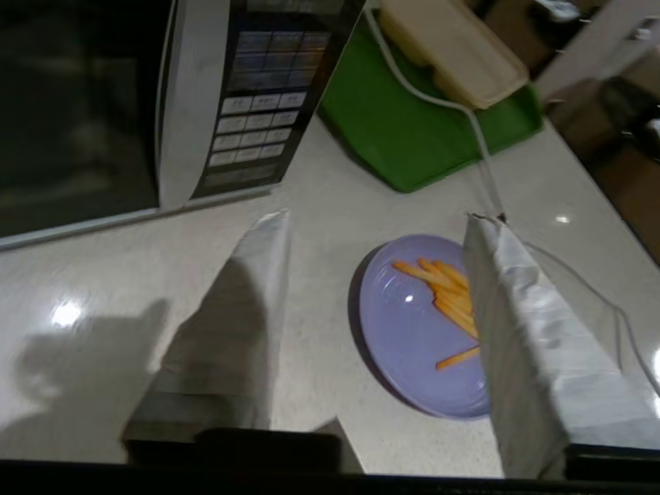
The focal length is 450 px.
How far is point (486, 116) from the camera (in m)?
0.657
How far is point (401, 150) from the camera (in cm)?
57.4
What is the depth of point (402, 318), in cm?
45.8
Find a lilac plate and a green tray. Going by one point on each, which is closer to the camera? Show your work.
Lilac plate: at (413, 337), depth: about 45.4 cm
Green tray: at (407, 136), depth: about 58.9 cm
Comparison: 45.4 < 58.9
Closer to the camera: lilac plate
